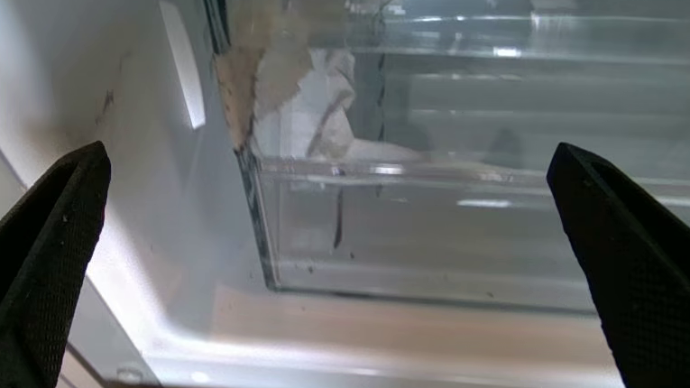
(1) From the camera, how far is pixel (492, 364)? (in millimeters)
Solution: 216 millimeters.
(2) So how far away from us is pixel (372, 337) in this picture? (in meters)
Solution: 0.216 meters.
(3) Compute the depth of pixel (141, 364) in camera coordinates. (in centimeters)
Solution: 23.1 centimeters.
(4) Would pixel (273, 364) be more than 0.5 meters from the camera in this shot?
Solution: No.
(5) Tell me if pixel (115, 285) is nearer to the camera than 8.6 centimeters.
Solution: No.
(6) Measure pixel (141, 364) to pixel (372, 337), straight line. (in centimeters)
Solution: 9.5 centimeters.
